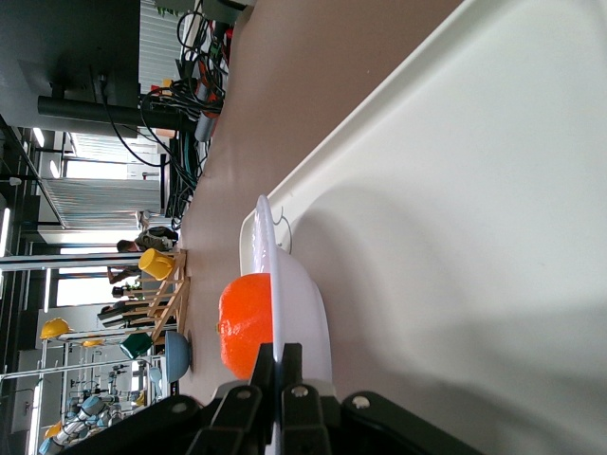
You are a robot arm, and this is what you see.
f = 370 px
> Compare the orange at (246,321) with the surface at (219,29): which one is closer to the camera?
orange at (246,321)
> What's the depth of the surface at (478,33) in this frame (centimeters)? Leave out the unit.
13.8
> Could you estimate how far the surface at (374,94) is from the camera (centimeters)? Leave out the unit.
18.4
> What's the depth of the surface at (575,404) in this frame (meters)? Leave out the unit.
0.109
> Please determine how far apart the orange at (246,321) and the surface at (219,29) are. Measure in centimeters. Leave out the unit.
54.2
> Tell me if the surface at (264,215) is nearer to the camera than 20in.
Yes.
